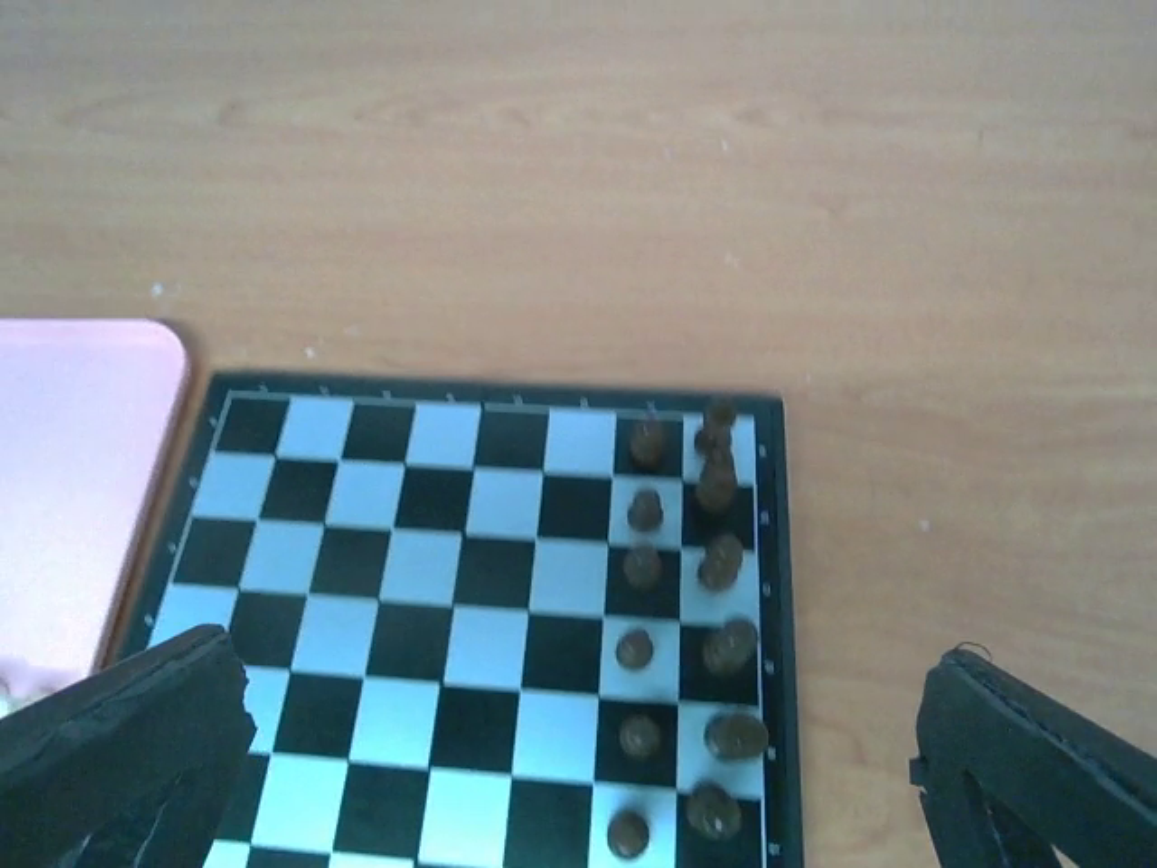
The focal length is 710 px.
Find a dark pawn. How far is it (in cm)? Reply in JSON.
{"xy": [713, 812], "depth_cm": 25.8}
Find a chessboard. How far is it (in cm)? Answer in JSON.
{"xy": [503, 601], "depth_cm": 30.2}
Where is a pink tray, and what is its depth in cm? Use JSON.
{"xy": [91, 387], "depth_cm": 37.0}
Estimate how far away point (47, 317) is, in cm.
39.4
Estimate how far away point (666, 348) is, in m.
0.37
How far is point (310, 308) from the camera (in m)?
0.39
